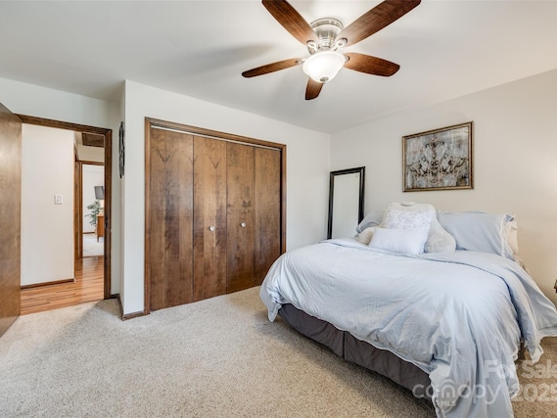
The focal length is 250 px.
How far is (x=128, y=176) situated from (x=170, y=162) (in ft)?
1.46

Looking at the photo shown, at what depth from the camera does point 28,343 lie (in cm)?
199

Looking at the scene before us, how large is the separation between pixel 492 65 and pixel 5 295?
474 centimetres

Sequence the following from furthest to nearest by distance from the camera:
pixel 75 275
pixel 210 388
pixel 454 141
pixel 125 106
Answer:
pixel 75 275 > pixel 454 141 > pixel 125 106 > pixel 210 388

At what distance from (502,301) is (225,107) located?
3.11 meters

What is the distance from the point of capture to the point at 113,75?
2340 mm

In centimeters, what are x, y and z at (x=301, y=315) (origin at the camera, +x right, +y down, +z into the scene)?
(19, 90, 210)

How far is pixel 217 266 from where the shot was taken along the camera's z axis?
10.1ft

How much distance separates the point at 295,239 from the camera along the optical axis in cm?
388

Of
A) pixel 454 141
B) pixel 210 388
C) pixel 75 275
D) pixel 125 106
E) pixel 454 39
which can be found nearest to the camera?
pixel 210 388

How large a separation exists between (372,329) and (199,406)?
108cm

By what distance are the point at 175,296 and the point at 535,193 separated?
12.3 ft

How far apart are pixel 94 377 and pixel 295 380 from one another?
4.31ft

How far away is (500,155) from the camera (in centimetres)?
260

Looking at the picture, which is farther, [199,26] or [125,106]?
[125,106]

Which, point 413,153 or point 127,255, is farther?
point 413,153

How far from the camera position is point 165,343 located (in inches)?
79.5

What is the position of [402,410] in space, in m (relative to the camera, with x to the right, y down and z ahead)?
(0.68, 1.10, 1.38)

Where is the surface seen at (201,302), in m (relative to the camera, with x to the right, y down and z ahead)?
(-0.90, 1.09, 2.86)

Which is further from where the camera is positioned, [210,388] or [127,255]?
[127,255]

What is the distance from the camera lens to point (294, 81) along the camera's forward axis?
247 centimetres

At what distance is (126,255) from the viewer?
2.44m

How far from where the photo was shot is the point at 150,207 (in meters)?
2.57
